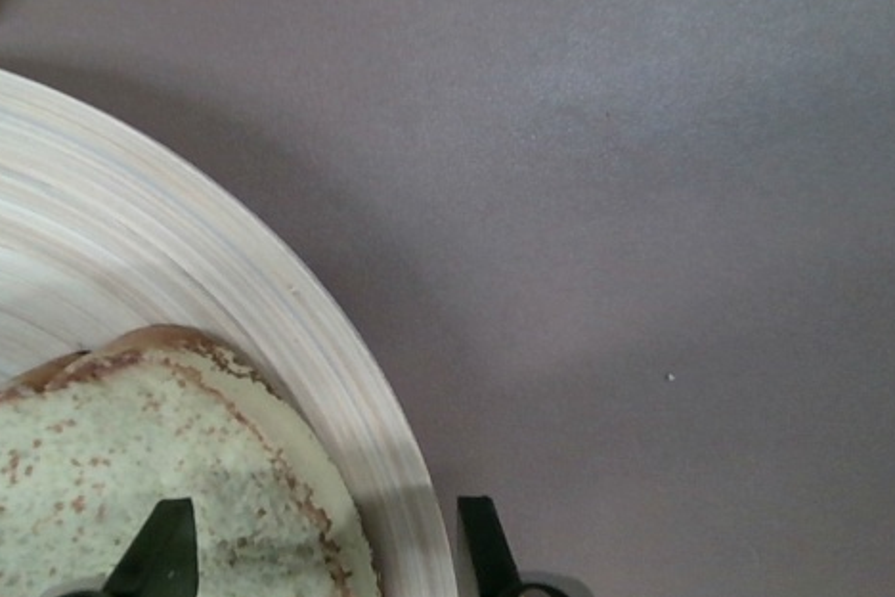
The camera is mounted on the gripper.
Prompt: If this photo were flipped vertically, would the bread at (31,488) appear on the right or left side of the gripper?
(a) left (b) right
Response: (a) left

Prompt: Looking at a transparency of this image from the side where it reads correctly, is the bread at (31,488) to the right or left?
(a) right (b) left
Response: (b) left

